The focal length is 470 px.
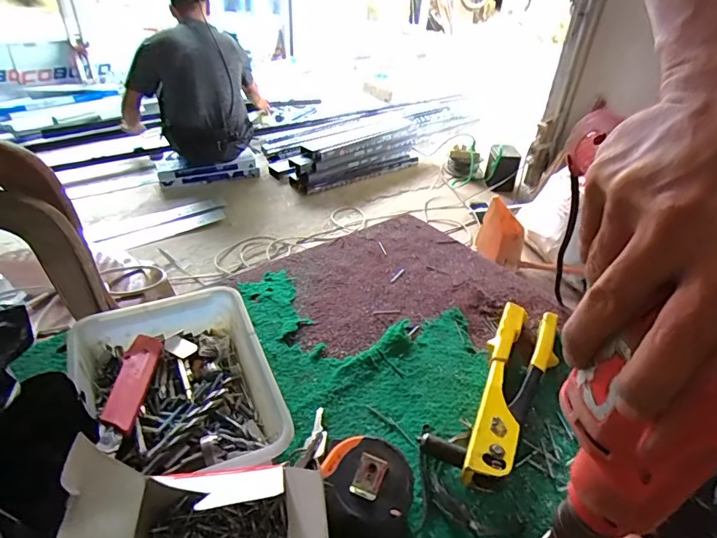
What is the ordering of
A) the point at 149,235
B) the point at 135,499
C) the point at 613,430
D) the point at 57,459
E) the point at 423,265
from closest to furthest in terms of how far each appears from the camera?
the point at 613,430 → the point at 135,499 → the point at 57,459 → the point at 423,265 → the point at 149,235

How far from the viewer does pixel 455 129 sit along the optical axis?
110.14 inches

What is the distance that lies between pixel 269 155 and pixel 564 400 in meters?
2.132

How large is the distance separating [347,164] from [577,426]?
78.52 inches

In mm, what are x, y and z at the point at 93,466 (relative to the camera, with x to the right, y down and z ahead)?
(-156, 117, 278)

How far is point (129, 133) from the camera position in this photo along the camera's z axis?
2319 mm

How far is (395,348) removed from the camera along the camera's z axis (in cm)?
52.3

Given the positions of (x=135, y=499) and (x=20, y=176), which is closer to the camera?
(x=135, y=499)

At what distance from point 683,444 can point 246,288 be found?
19.37 inches

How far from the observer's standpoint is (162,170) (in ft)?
6.862

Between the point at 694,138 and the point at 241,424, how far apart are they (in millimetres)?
392

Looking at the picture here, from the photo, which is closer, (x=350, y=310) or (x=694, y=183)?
(x=694, y=183)

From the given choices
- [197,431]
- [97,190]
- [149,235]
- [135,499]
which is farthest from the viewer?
[97,190]

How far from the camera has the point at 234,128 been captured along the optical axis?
197.2 cm

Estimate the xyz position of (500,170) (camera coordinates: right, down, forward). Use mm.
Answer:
(650, -447, 2147)

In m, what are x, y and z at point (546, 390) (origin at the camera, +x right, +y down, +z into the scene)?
(0.192, 0.124, 0.481)

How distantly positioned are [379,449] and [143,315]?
0.939ft

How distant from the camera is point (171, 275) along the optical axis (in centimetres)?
158.9

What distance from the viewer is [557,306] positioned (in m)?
0.610

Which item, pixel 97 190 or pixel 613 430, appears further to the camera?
pixel 97 190

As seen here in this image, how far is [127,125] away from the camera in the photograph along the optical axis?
2.350 meters

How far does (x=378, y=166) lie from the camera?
223.9 centimetres

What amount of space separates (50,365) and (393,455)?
0.372m
